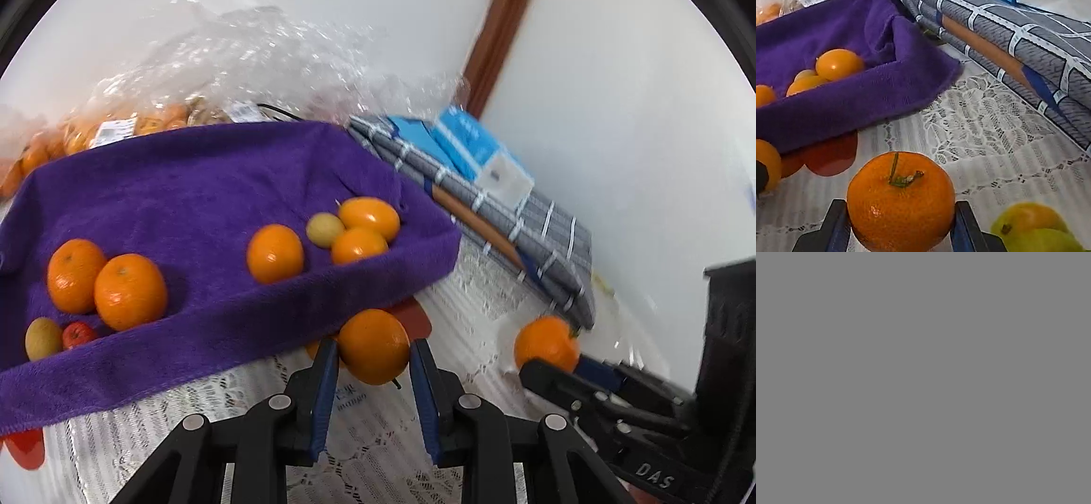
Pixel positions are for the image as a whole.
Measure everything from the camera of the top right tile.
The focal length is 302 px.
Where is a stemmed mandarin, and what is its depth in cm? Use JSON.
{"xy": [901, 212], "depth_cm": 9.8}
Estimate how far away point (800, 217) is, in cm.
16.7
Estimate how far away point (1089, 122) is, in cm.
13.6
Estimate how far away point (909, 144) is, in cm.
18.8
